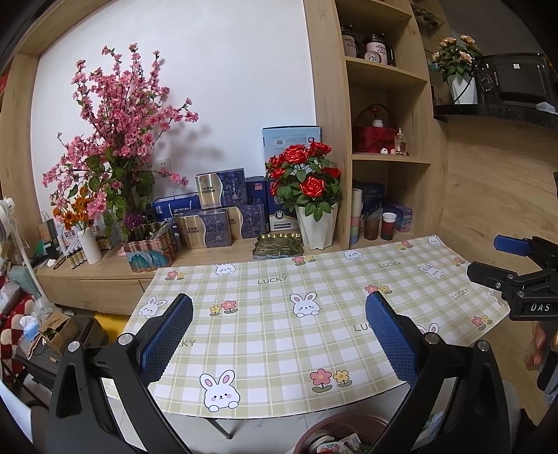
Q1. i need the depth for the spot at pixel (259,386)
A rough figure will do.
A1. 0.33 m

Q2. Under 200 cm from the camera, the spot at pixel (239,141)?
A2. yes

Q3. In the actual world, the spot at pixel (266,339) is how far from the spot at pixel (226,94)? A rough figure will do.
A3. 1.05 m

